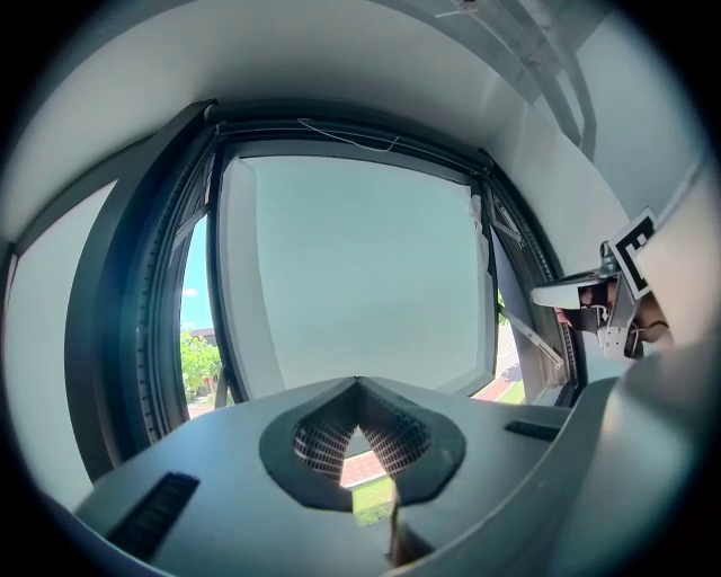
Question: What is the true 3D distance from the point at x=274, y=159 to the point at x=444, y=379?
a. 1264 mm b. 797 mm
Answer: b. 797 mm

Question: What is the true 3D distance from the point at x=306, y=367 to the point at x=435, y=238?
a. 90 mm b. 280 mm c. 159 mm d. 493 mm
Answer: d. 493 mm

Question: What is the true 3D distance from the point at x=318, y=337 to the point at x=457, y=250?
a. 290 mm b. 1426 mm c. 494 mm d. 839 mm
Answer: c. 494 mm

